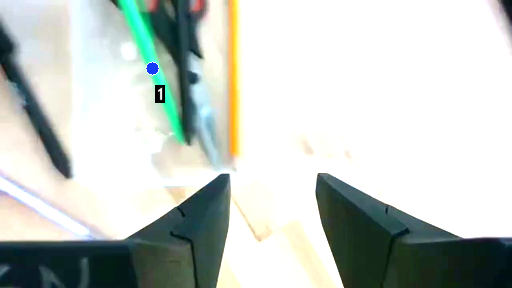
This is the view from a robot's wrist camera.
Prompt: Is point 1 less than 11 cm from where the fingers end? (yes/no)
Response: No.

